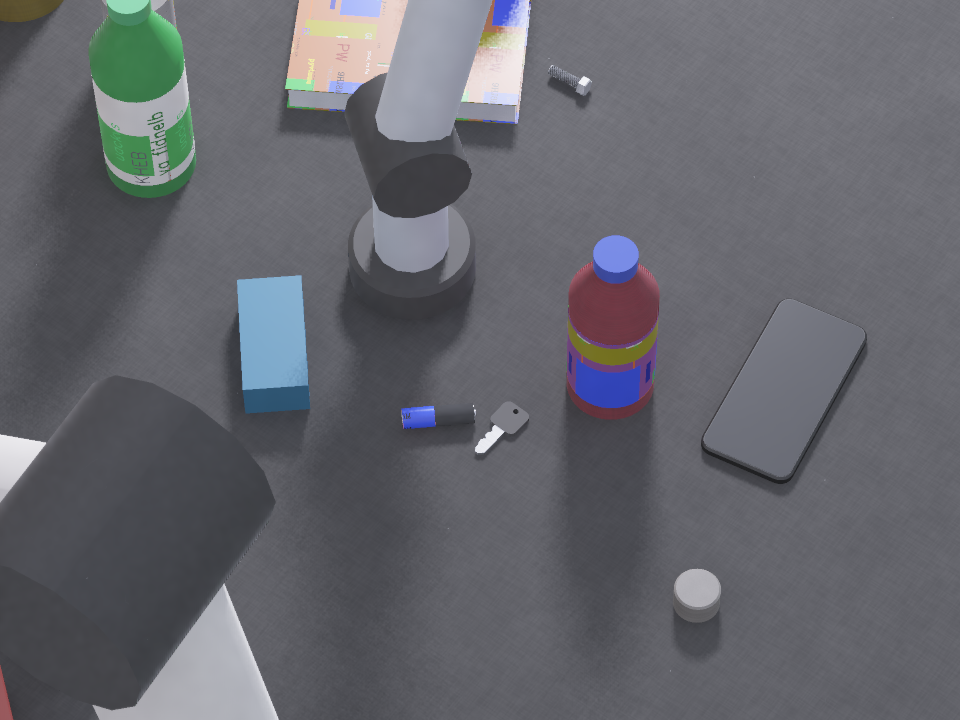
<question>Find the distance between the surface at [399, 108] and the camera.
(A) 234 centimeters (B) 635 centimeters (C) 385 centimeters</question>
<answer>A</answer>
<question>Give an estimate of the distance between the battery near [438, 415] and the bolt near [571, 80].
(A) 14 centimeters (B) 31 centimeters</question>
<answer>B</answer>
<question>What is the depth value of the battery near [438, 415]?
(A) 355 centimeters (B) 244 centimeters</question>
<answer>B</answer>
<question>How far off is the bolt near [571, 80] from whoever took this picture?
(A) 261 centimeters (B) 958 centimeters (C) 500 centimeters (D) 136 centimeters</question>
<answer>A</answer>
